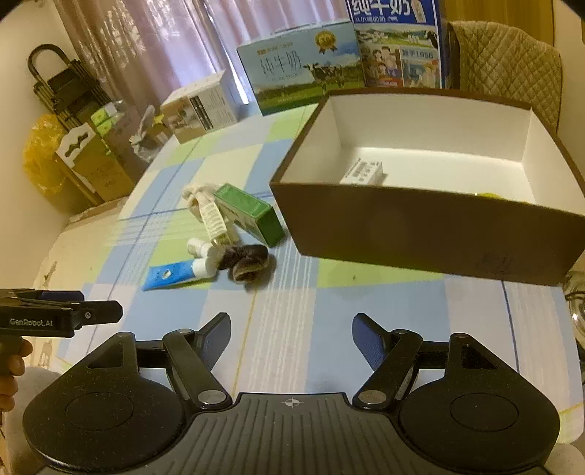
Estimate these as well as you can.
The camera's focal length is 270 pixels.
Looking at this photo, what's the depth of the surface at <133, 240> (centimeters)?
Roughly 48.3 centimeters.

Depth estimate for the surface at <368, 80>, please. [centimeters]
Roughly 59.4 centimeters.

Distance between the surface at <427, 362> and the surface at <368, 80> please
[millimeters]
That's roughly 725 millimeters.

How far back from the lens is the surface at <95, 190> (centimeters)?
120.0 centimeters from the camera.

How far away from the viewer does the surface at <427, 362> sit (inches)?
Close to 3.1 inches.

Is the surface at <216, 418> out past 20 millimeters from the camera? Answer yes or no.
Yes.

